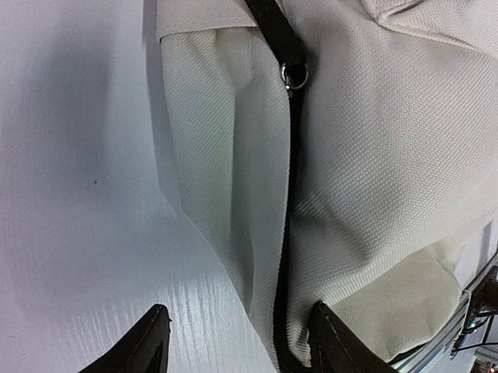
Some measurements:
What depth does the camera see the cream fabric at (400,174) at? A rough figure will do.
Answer: Around 3 inches
Is the cream fabric at (400,174) to the gripper's left or to its right?
Answer: Right
up/down in my cam frame to face the cream fabric at (400,174)
Answer: Up
